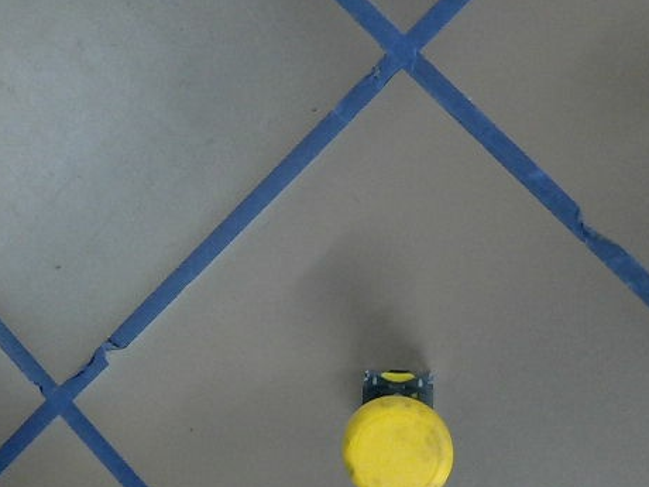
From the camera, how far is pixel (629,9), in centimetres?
29.3
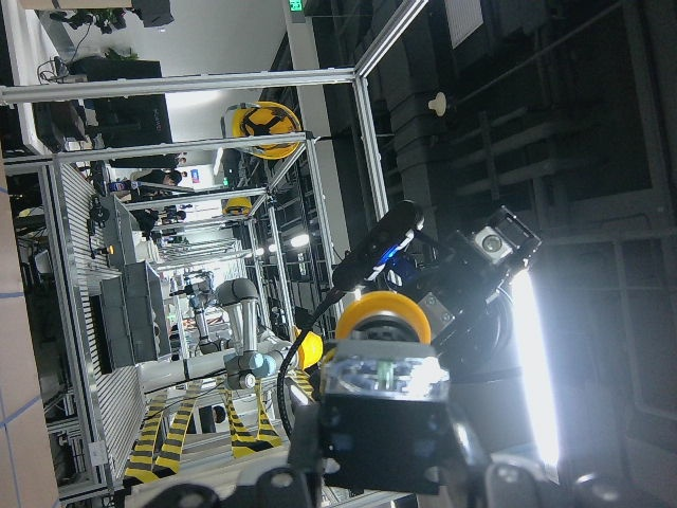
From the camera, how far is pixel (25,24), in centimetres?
187.8
